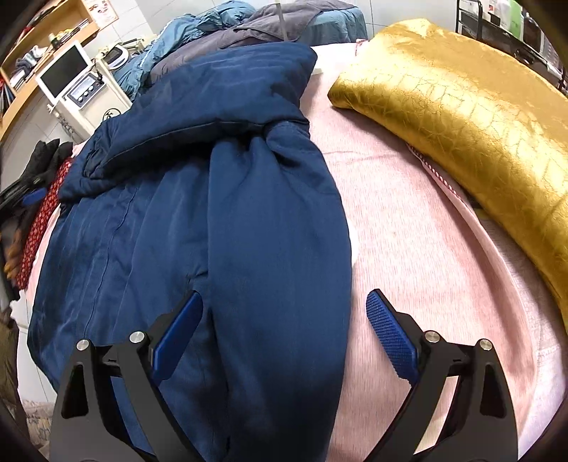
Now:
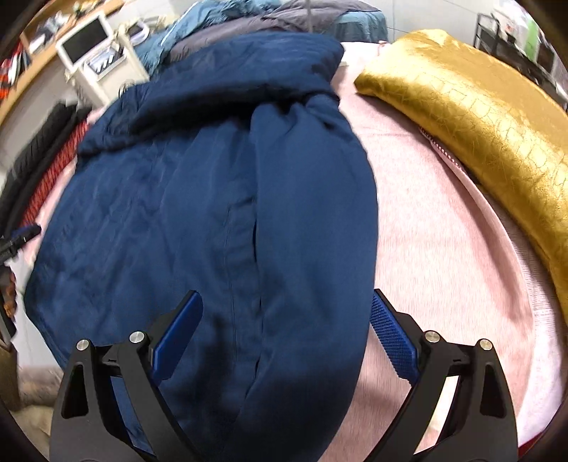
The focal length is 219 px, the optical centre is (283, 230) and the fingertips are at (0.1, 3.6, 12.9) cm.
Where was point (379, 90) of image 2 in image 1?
[355, 102]
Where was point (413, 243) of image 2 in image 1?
[399, 304]
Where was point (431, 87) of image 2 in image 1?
[418, 93]
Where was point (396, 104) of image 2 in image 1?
[377, 118]
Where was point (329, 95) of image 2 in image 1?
[293, 121]
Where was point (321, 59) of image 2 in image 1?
[286, 74]
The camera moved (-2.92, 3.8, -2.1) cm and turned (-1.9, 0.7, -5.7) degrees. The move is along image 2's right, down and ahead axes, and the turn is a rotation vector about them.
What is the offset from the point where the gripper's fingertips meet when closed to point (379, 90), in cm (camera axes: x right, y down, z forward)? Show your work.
Same point in image 1: (355, 102)
Lens distortion: too large to triangulate
Estimated depth ≈ 19.2 cm
Right of the camera ≈ 10.8 cm
Down from the camera ≈ -15.8 cm
Offset = (right, down, depth) - fingertips = (10.8, -15.8, 19.2) - (0.1, 3.6, 12.9) = (10.7, -19.4, 6.3) cm
Between the fingers? no
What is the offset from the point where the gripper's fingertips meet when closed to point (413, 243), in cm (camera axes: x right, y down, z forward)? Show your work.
Same point in image 1: (399, 304)
Lens distortion: too large to triangulate
Estimated depth ≈ 13.8 cm
Right of the camera ≈ 9.4 cm
Down from the camera ≈ 0.9 cm
Offset = (right, down, depth) - fingertips = (9.4, 0.9, 13.8) - (0.1, 3.6, 12.9) = (9.3, -2.7, 0.9) cm
Between the fingers? no
